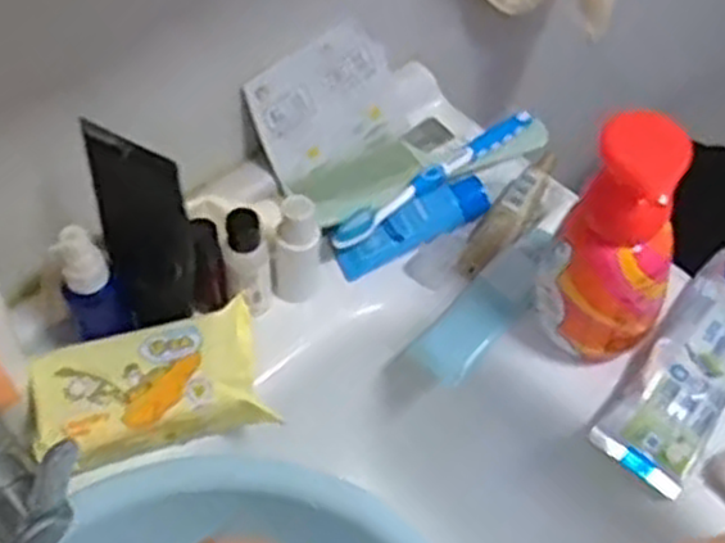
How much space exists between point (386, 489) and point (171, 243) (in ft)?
0.728

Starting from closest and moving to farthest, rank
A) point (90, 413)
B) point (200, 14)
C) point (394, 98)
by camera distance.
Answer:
point (90, 413) < point (200, 14) < point (394, 98)

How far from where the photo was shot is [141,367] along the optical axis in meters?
0.527

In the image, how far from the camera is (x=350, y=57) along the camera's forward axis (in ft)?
2.111

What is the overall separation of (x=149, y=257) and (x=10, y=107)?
0.152 meters

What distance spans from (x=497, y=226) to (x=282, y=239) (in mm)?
148

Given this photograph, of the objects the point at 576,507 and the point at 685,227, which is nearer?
the point at 576,507

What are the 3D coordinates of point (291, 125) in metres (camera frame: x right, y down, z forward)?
(-0.046, -0.095, 0.632)

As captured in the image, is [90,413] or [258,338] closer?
[90,413]

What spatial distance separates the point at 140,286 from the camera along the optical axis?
54.5cm

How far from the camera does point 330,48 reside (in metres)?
0.627

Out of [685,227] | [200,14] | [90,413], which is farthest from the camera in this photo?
[685,227]

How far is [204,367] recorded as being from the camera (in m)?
0.528

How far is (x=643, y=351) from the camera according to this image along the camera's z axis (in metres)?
0.578

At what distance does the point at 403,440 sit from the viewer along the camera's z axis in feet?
2.033

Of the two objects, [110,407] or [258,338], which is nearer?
[110,407]

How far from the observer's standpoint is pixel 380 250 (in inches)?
24.37

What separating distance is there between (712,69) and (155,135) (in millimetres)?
1422

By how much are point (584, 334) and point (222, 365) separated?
20.8 centimetres

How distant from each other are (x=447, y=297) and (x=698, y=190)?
2.095 ft

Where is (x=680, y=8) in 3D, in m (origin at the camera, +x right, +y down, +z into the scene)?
(0.553, -0.457, 1.692)

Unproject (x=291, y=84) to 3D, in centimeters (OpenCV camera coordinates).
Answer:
(-4.5, -12.0, 62.0)

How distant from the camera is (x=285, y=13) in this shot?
592 mm
